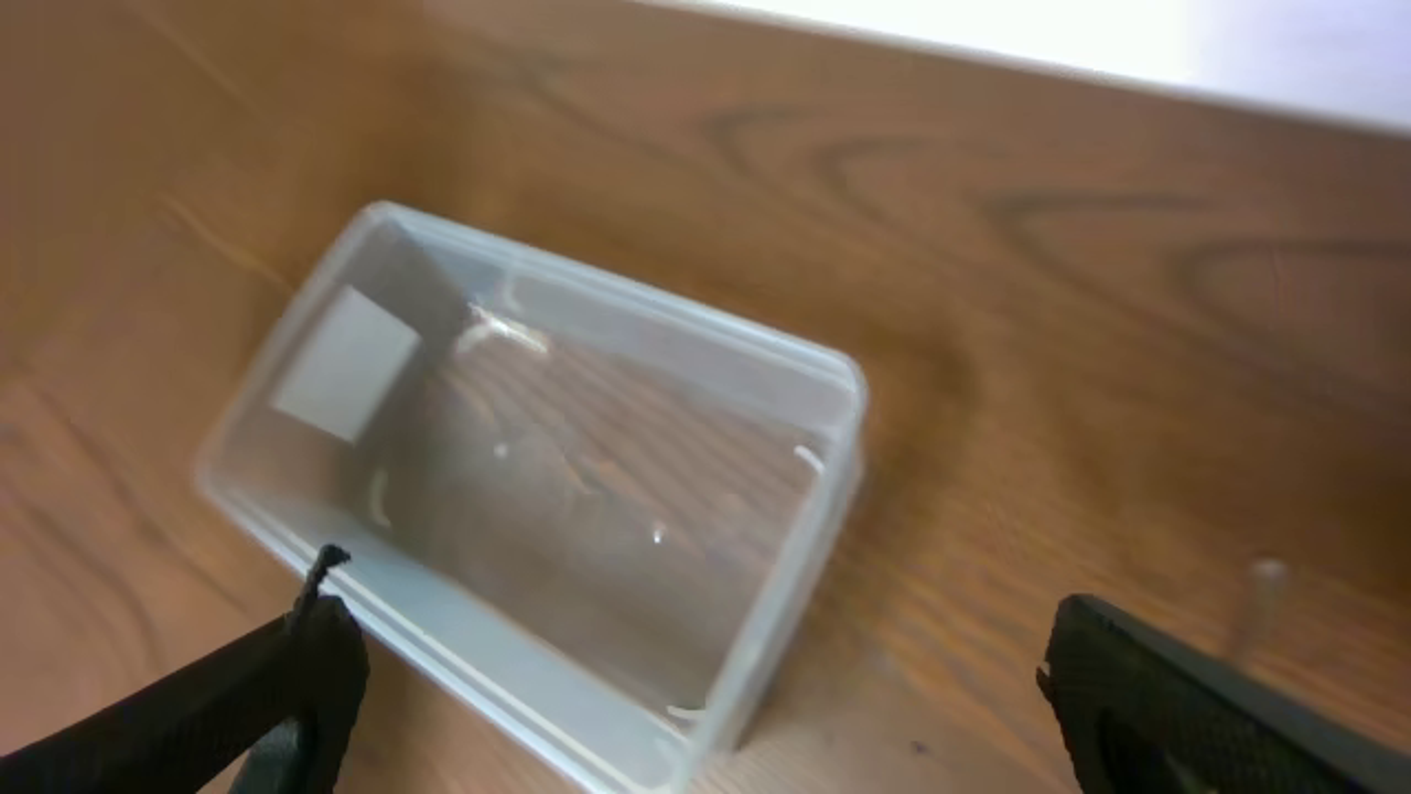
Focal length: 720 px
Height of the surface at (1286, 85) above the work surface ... 17 millimetres
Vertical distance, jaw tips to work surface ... 259 millimetres
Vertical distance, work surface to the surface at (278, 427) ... 79 millimetres
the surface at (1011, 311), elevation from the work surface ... 0 millimetres
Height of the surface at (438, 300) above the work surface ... 40 millimetres
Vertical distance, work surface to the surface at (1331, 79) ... 24 millimetres
